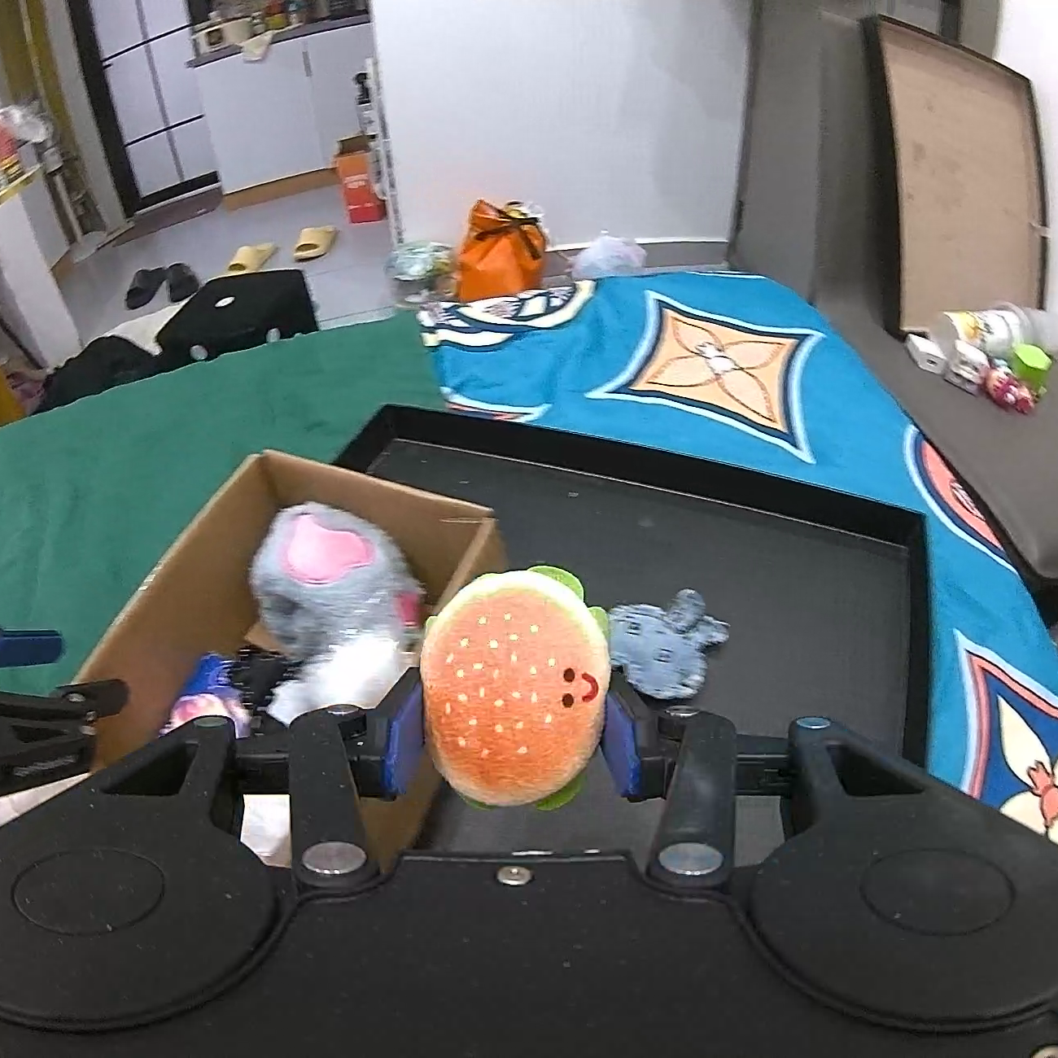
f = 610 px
Which direction of camera yaw, right or left, would bring the black tray at (815, 578) closer to the middle of the image?

right

Suppose a robot must pull the cardboard box at (355, 163), not push it, so it lines up with the image centre. Which side of the cardboard box at (355, 163) should the gripper hold, left or right?

right

Ignoring the half of the frame that the cardboard box at (355, 163) is missing from, which half remains to look at, right or left?

left

